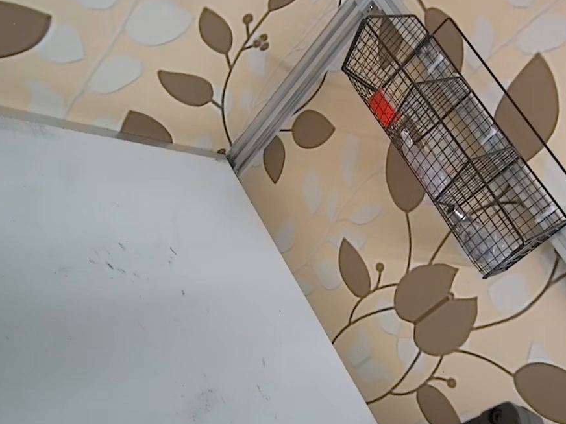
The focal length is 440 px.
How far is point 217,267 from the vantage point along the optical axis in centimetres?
69.8

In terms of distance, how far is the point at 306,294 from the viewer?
0.88 metres

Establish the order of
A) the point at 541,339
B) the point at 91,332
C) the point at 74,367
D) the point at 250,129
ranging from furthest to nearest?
the point at 250,129, the point at 541,339, the point at 91,332, the point at 74,367

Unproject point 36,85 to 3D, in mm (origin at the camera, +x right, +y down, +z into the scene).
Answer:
(-307, -145, 677)

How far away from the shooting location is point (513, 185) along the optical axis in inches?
23.70

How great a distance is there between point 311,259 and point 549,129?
0.48m

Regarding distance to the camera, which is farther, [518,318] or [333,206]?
[333,206]

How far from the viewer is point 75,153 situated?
0.68 m

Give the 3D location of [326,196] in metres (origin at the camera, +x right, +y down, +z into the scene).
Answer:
(0.091, -0.024, 0.858)

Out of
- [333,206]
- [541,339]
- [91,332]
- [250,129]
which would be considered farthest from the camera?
[250,129]

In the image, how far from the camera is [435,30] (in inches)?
27.99

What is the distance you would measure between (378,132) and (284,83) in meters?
0.21

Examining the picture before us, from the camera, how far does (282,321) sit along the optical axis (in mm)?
707

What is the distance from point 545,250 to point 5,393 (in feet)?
2.19

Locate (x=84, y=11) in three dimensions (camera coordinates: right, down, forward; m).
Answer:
(-0.228, -0.220, 0.634)

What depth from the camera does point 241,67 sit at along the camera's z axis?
812mm

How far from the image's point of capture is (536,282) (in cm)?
60.0

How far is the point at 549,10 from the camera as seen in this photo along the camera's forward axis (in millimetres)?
617

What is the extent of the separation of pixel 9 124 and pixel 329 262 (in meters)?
0.50

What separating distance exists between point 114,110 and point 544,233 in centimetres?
66.4

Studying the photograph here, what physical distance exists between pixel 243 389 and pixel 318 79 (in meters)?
0.56

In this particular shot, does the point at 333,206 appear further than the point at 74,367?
Yes

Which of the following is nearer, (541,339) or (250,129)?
(541,339)
